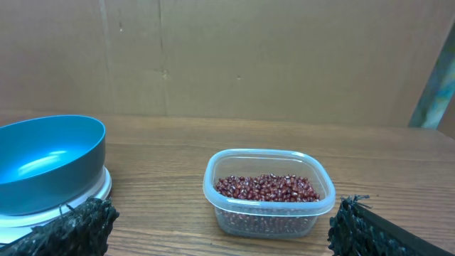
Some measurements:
How far to go forward till I'm level with the blue bowl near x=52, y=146 (mm)? Roughly is fine. Answer in JSON.
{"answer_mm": 247}
How far across, left or right, is the blue bowl from the jaws (mm)? Roughly is fine. Answer in JSON. Use signs: + is right.
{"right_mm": -279}
